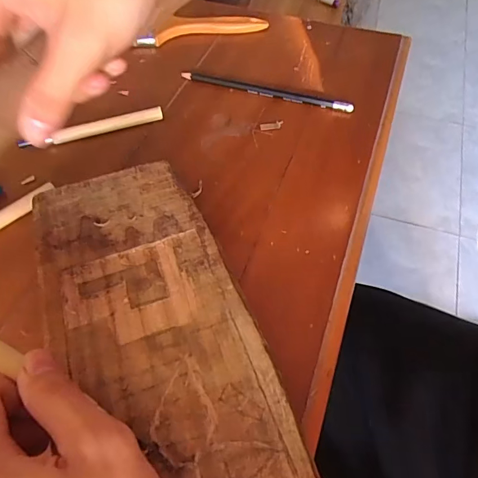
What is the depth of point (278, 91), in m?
0.401
